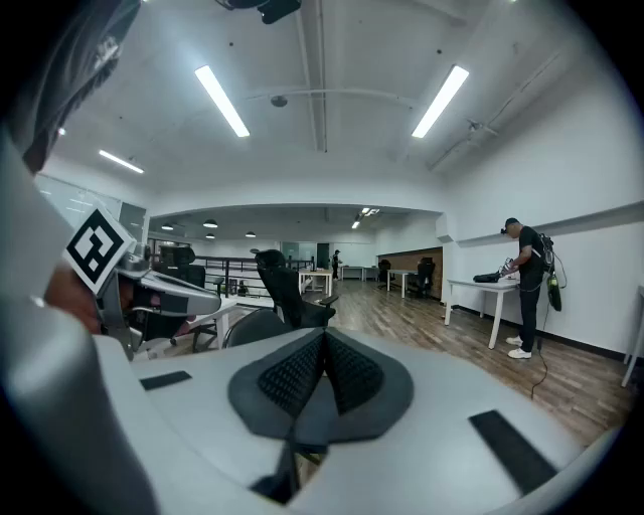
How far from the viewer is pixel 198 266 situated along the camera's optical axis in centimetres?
112.8

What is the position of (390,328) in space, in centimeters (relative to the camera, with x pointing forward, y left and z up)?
(209.1, -104.5, -114.8)

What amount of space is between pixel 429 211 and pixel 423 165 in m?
1.144

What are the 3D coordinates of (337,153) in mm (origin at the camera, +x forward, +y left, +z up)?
(2990, -325, 2206)

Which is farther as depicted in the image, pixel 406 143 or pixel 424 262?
pixel 424 262

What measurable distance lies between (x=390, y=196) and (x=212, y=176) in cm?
424.6

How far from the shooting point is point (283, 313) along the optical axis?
1.278 metres

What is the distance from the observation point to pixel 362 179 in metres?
2.974

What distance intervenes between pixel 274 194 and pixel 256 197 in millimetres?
423

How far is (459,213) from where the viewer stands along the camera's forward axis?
255.9cm

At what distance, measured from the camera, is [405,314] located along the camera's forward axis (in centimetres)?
268.8

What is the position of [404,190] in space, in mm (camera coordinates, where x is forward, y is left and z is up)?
(2930, -1752, 1364)

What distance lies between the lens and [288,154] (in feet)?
9.868

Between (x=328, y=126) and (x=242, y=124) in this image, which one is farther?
(x=328, y=126)

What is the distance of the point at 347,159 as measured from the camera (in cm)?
298.9

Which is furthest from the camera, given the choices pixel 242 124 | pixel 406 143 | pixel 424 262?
pixel 424 262

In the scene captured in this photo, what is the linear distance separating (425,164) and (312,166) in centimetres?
266.0

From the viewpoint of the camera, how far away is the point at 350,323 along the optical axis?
2345mm

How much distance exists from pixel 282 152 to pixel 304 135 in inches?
25.58

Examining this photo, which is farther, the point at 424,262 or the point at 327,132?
the point at 424,262

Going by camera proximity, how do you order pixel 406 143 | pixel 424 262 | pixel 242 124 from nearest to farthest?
pixel 242 124 → pixel 406 143 → pixel 424 262

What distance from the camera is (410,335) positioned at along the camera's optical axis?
1.815m

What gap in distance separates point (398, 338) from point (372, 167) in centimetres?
324.6
